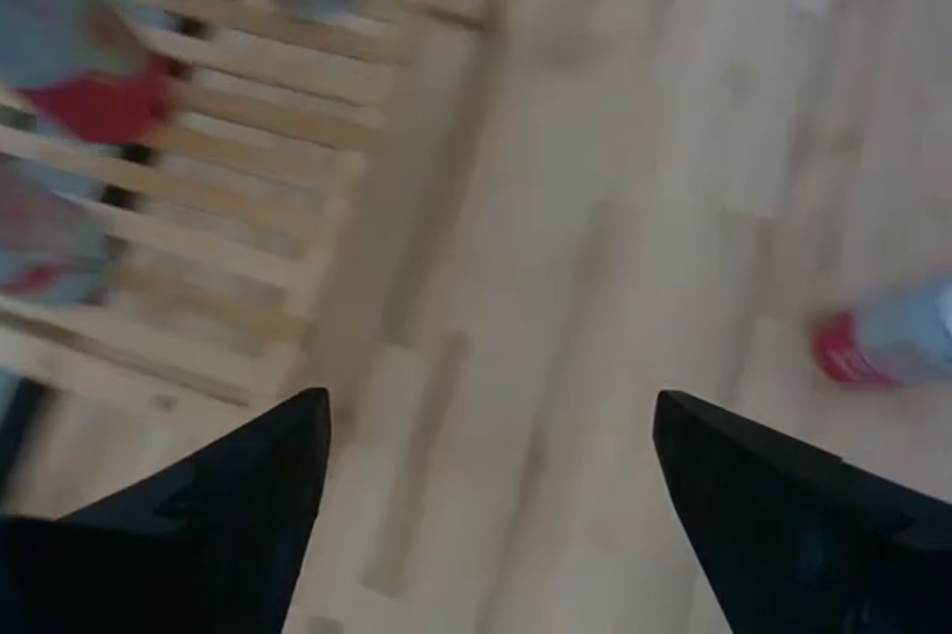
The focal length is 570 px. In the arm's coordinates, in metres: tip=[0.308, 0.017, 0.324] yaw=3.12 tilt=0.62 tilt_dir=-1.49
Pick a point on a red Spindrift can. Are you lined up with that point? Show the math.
Red Spindrift can: at (926, 335)
Spot straight below the gripper: (497, 467)
Offset right in the image: about 0.244 m
Offset up in the image: about 0.068 m
Image right, in the arm's axes = (cos(yaw), sin(yaw)) = (cos(3.12), sin(3.12)) = (-1.000, 0.022)
Image up, in the arm's axes = (-sin(yaw), cos(yaw)) = (-0.022, -1.000)
Move = offset right * image right + offset up * image up = 0.244 * (-1.000, 0.022) + 0.068 * (-0.022, -1.000) = (-0.245, -0.063) m
Target = tip + move = (0.308, 0.017) + (-0.245, -0.063) = (0.063, -0.046) m
Length of the move = sqrt((-0.245)^2 + (-0.063)^2) = 0.253 m
Lined up (within 0.02 m)? 0.253 >= 0.02, so no
